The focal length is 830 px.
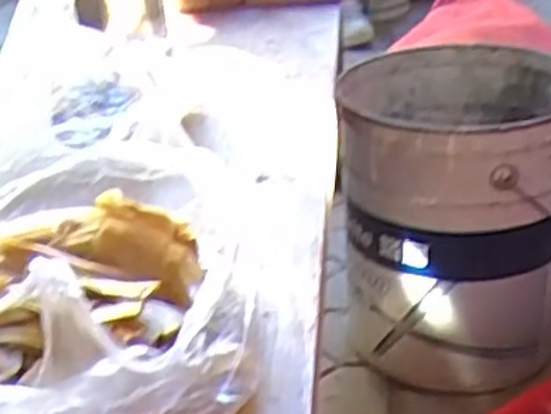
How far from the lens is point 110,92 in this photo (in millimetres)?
687

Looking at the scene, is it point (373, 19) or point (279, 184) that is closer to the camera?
point (279, 184)

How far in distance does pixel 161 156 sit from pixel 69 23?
36.1 cm

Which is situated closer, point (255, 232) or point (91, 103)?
point (255, 232)

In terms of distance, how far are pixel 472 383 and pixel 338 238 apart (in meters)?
0.428

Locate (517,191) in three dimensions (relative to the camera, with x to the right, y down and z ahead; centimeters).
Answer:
(26.3, -1.6, 94.1)

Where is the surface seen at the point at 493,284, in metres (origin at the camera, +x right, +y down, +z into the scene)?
(0.257, 0.093, 1.012)

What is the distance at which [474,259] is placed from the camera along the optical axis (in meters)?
0.990

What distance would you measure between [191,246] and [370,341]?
70.9 centimetres

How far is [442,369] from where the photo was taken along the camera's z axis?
107.1 centimetres

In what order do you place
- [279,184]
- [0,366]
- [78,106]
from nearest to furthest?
[0,366]
[279,184]
[78,106]

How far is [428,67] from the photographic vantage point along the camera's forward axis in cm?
117.7

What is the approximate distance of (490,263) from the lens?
99.6 cm

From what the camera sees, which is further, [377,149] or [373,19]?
[373,19]

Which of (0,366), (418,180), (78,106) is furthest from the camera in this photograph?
(418,180)

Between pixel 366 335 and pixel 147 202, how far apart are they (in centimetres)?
67.6

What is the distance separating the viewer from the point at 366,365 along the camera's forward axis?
1147 mm

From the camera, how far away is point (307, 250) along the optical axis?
0.518 metres

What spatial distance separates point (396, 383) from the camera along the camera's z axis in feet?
3.678

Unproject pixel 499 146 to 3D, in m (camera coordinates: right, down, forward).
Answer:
(0.235, -0.064, 0.912)

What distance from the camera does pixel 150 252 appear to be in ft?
1.461

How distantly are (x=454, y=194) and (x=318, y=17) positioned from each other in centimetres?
26.1

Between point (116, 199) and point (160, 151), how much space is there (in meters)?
0.040
